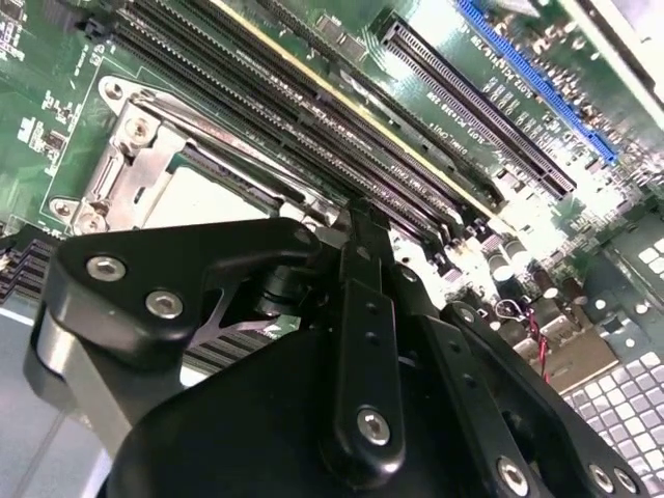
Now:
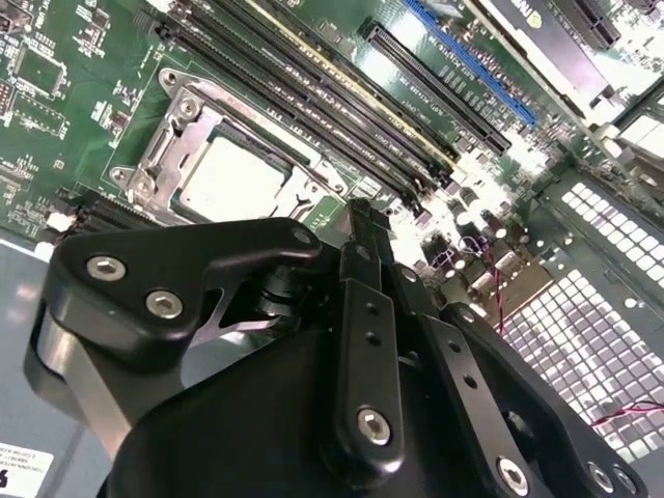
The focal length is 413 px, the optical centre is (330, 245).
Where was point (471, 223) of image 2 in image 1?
[512, 277]
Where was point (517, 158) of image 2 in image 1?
[580, 198]
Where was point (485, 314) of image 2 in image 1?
hidden
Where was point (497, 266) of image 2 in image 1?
[542, 331]
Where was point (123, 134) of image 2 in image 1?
[62, 159]
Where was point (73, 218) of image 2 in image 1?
[3, 261]
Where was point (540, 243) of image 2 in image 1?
[600, 304]
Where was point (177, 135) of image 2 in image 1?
[129, 163]
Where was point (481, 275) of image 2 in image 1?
[521, 339]
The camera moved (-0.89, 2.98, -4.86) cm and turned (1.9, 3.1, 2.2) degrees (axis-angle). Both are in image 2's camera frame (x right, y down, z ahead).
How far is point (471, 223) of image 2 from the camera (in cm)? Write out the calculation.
Same point in image 1: (512, 277)
Lens distortion: small
Corrected for the turn = (512, 277) rotated by (-1.9, -3.1, -2.2) degrees = (488, 283)
Parallax in y = 283 − 223 = 60 px
Pixels from centre = 283 − 245 = 38 px
Depth = (focal length × move down − pixels from centre × move ahead) ÷ parallax = (413 × 2.98 − 38 × (-4.86)) ÷ 60 = (1230.74 − (-184.68)) ÷ 60 = 1415.42 ÷ 60 = 23.6 cm
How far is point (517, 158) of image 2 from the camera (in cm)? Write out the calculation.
Same point in image 1: (580, 198)
Lens distortion: small
Corrected for the turn = (580, 198) rotated by (-1.9, -3.1, -2.2) degrees = (548, 204)
Parallax in y = 204 − 158 = 46 px
Pixels from centre = 204 − 245 = -41 px
Depth = (focal length × move down − pixels from centre × move ahead) ÷ parallax = (413 × 2.98 − (-41) × (-4.86)) ÷ 46 = (1230.74 − 199.26) ÷ 46 = 1031.48 ÷ 46 = 22.4 cm
